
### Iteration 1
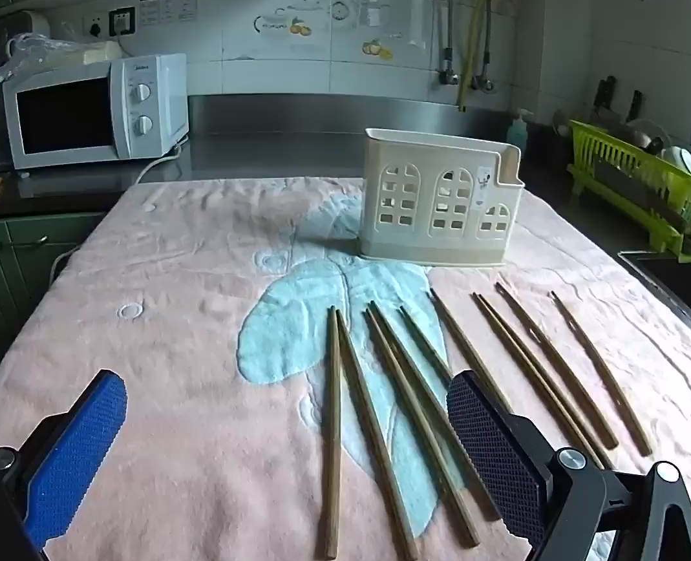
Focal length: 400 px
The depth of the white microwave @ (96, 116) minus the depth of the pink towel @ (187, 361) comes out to 415 mm.
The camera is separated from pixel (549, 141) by 1101 mm.

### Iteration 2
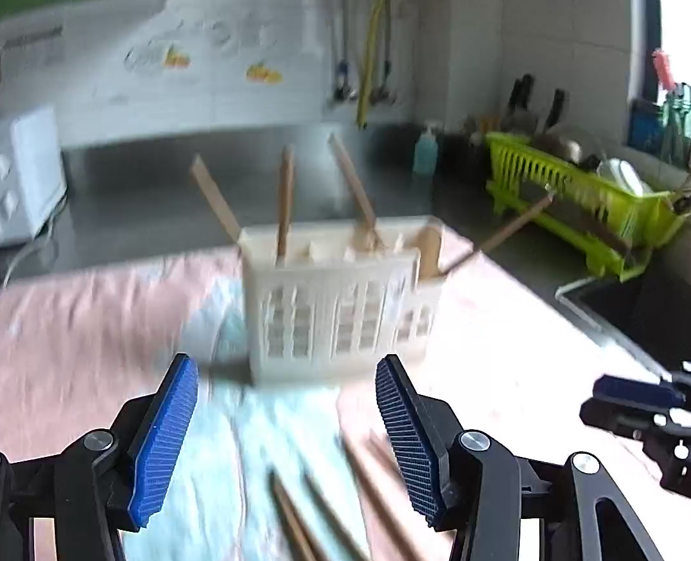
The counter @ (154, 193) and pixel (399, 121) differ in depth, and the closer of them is the counter @ (154, 193).

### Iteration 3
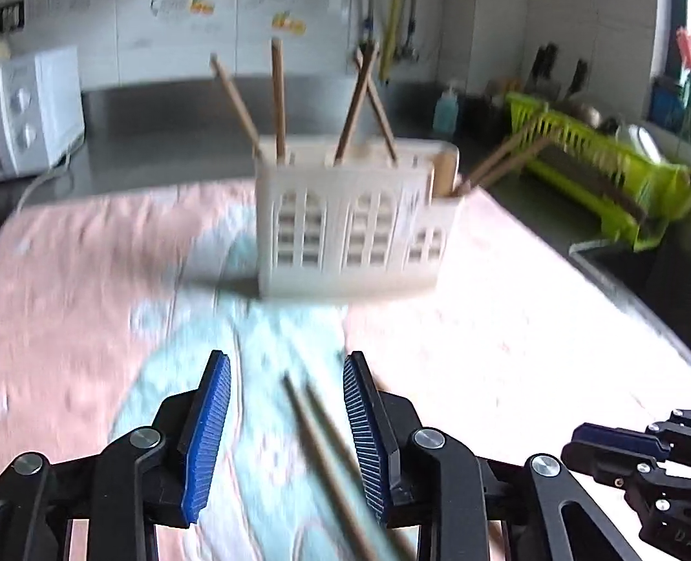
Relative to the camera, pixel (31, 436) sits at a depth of 209 mm.

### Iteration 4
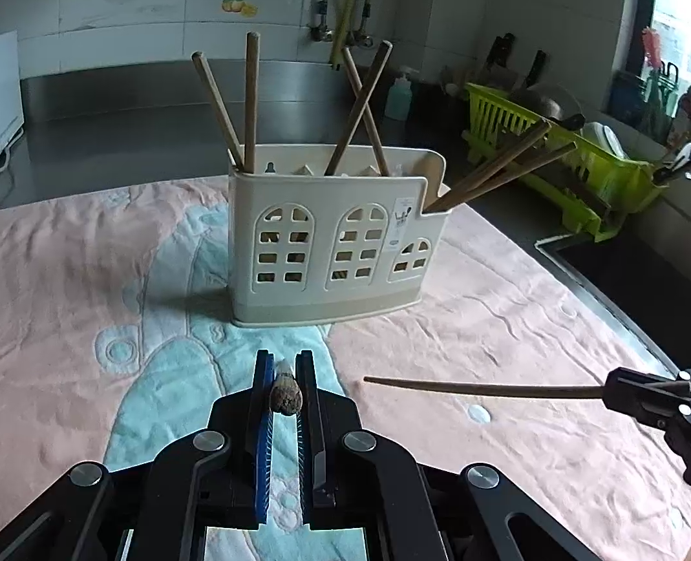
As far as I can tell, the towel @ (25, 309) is 283 mm from the camera.
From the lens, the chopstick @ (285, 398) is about 96 mm away.
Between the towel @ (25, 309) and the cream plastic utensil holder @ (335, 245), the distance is 295 mm.

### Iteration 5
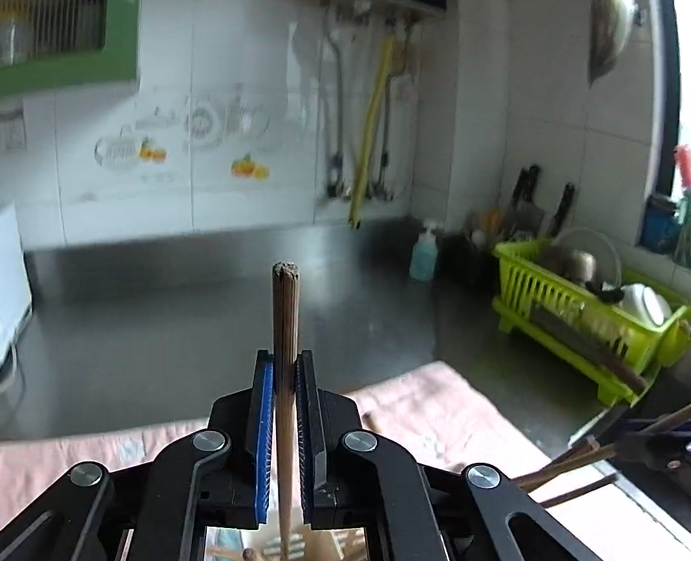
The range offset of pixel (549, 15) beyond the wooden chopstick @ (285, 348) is 717 mm.
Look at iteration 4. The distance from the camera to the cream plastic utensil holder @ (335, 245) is 312 mm.
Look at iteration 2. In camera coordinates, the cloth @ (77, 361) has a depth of 362 mm.
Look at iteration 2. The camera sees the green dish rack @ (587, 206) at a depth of 664 mm.
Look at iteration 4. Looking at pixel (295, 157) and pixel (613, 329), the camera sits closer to pixel (295, 157).
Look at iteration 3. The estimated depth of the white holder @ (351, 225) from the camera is 336 mm.
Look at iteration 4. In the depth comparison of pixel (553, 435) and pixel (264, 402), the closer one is pixel (264, 402).
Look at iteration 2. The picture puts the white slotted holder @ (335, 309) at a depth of 337 mm.
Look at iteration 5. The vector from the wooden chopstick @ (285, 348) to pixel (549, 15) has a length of 1204 mm.
